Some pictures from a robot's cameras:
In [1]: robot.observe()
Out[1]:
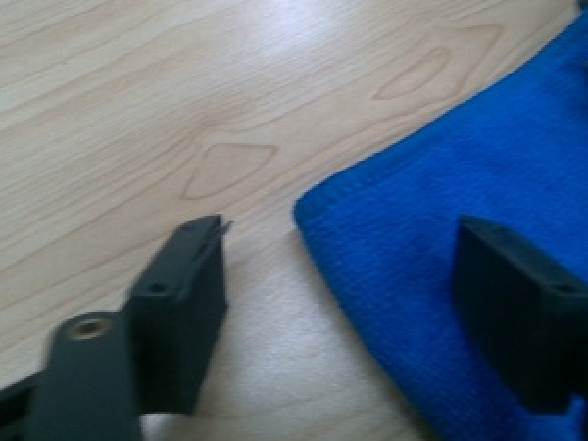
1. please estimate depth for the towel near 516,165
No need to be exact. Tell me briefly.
11 cm, roughly.
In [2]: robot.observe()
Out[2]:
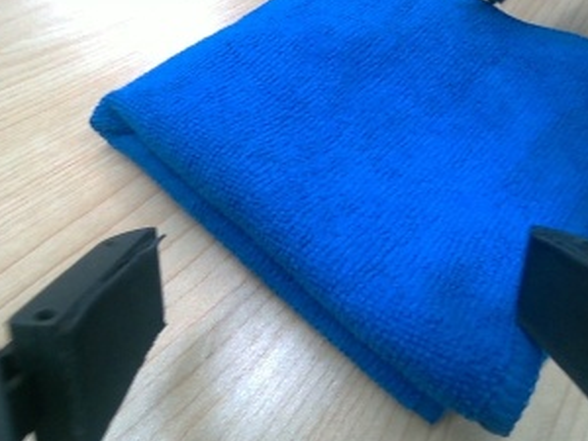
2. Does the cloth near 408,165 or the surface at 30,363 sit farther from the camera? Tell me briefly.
The cloth near 408,165 is more distant.
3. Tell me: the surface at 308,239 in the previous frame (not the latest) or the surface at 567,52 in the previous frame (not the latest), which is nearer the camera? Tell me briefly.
That would be the surface at 308,239 in the previous frame (not the latest).
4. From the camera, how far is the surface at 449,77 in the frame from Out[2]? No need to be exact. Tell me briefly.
Depth: 15 cm.
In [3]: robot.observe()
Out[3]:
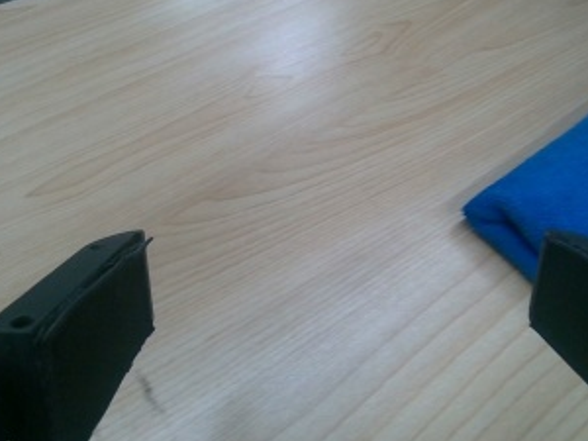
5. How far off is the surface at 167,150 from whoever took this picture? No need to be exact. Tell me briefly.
The camera is 22 cm from the surface at 167,150.
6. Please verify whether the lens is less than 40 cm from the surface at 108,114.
Yes.
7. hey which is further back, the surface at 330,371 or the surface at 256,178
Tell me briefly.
That would be the surface at 256,178.
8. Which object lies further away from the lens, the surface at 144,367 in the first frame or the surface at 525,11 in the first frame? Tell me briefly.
It's the surface at 525,11 in the first frame.
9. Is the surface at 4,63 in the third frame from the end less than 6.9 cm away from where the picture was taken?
No.
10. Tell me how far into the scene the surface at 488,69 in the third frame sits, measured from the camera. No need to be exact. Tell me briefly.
The camera is 26 cm from the surface at 488,69 in the third frame.
